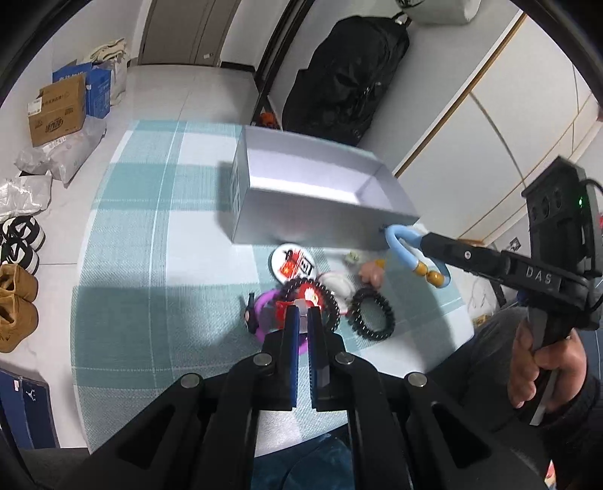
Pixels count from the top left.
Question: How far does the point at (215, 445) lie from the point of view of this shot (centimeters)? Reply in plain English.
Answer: 3.9 cm from the camera.

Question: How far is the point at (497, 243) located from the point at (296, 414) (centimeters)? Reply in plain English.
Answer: About 196.7 cm.

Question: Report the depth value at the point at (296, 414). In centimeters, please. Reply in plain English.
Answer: It's 13.4 cm away.

